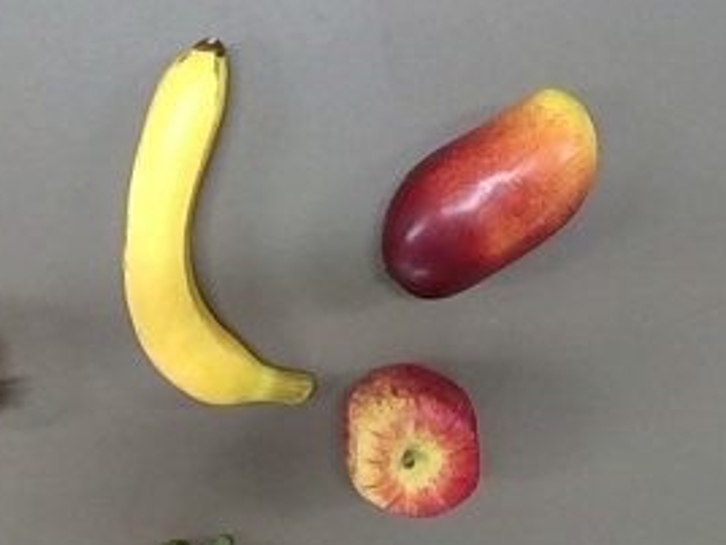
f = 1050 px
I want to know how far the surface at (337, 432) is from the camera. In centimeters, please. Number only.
56.9

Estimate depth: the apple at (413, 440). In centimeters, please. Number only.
50.9

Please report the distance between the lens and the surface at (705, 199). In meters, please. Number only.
0.552

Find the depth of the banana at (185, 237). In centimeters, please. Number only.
51.7

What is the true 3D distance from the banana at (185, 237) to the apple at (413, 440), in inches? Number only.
5.8

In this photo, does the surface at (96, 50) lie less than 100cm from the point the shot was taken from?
Yes

